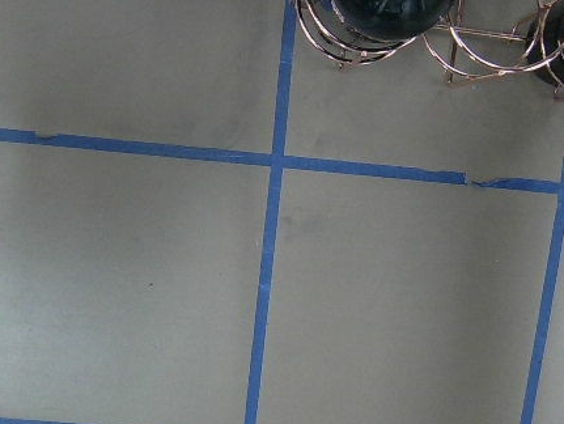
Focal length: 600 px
### What's the as-the-crow-flies distance from the spot at pixel (339, 164) to the spot at pixel (511, 407) in mm? Leave out the unit.
258

### Estimate the camera's range to the spot at pixel (511, 407). I need it in mm. Leave out the unit.
515

### In this picture, how far from the camera is the spot at pixel (264, 212) in mm? Leave out the unit.
487

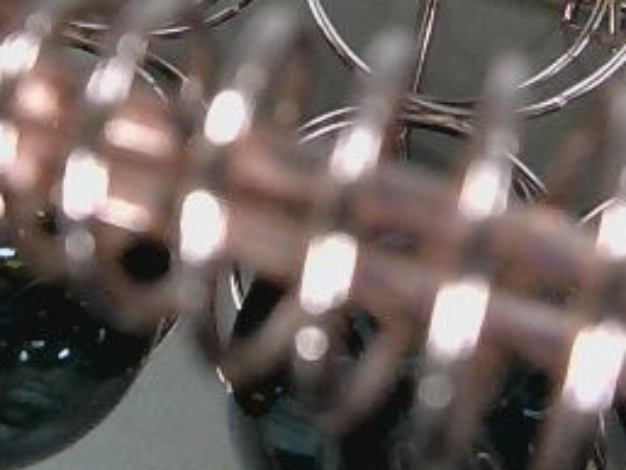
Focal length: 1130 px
### What's the as-the-crow-flies distance from the spot at pixel (317, 35) to the spot at pixel (427, 278) in mm? Leave out the unit.
225

### Estimate the camera's range to the spot at pixel (427, 278). I need it in mm. Leave out the unit.
141

### In this picture, how far from the camera is the spot at pixel (476, 96) in mm? Leave out the unit.
355

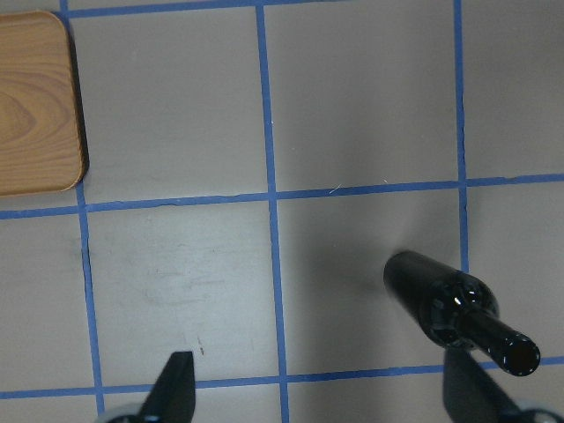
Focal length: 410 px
### What's the as-the-crow-flies distance from the spot at pixel (229, 348) to the spot at pixel (345, 133) in mm? Leave out the unit.
312

### Estimate the camera's range to the spot at pixel (267, 19). I need it in mm. Leave out the unit.
500

### In this picture, how far from the camera is the spot at pixel (229, 348) in mm? Leave out the unit.
527

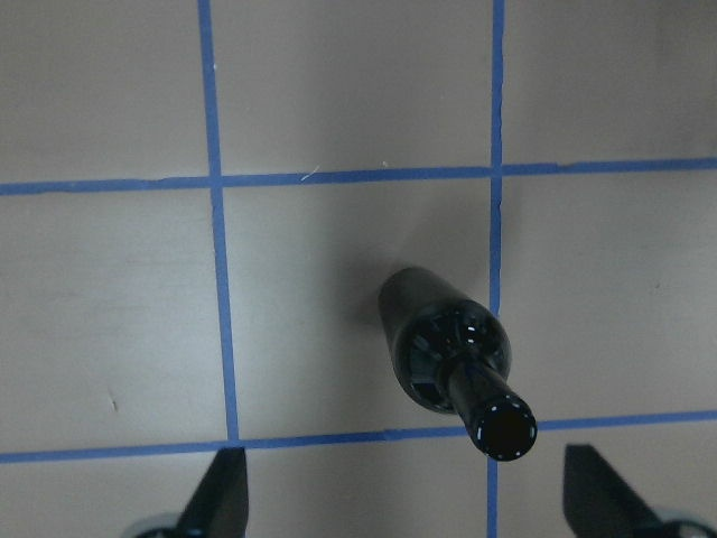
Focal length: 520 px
### What's the as-the-crow-flies distance from the spot at pixel (353, 105) to the spot at pixel (482, 71) in mm? Leave out the unit.
112

### Estimate the camera's range to the spot at pixel (482, 71). I need it in mm. Leave out the unit.
435

### In this picture, how far from the camera is the spot at pixel (353, 105) in mm? Leave out the unit.
434

